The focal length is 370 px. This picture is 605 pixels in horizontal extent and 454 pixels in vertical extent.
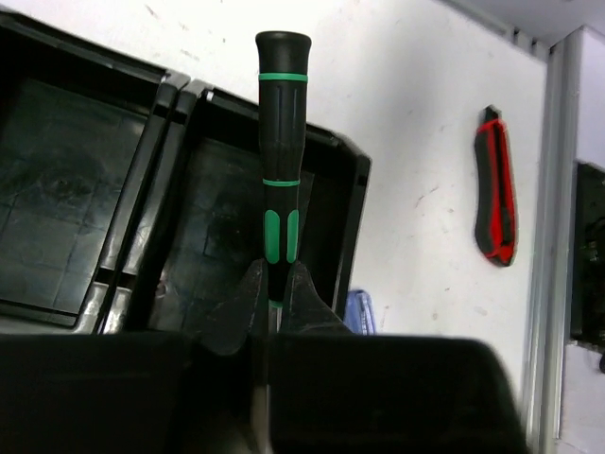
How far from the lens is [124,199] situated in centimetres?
18.1

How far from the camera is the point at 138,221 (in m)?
0.182

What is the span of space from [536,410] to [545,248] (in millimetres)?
157

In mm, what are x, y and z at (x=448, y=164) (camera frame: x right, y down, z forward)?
(148, -64, 357)

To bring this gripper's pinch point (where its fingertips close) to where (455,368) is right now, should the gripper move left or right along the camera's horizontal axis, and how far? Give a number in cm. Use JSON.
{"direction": "right", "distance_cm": 1.9}

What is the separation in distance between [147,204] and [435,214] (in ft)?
0.837

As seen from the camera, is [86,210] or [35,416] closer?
[35,416]

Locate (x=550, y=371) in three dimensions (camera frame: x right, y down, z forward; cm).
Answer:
(24.3, 13.4, 35.0)

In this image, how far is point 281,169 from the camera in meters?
0.127

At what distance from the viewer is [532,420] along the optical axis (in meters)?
0.335

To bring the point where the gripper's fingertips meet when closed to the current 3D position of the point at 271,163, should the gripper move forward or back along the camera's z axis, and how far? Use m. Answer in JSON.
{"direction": "back", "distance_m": 0.022}

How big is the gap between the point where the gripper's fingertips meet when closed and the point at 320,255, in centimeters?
9.6

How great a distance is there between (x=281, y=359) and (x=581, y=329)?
17.58 inches

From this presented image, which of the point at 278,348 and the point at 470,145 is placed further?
the point at 470,145

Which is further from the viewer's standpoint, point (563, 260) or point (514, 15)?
point (514, 15)

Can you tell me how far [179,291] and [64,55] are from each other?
0.536 feet

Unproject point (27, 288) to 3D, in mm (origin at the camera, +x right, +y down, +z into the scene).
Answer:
(-165, 36, 226)

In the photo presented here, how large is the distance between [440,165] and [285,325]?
1.037 feet

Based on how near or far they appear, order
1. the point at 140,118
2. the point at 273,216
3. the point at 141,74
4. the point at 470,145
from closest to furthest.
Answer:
1. the point at 273,216
2. the point at 141,74
3. the point at 140,118
4. the point at 470,145

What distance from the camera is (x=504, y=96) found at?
0.403 meters

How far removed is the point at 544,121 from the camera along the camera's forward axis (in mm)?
423

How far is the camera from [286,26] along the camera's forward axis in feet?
1.071

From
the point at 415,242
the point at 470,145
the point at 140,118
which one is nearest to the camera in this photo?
the point at 140,118

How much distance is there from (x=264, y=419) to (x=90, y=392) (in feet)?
0.140

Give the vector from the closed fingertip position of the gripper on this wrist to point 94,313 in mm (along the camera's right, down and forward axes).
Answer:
(-86, 21, 18)

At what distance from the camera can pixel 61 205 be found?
24.0cm

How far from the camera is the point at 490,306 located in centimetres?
34.2
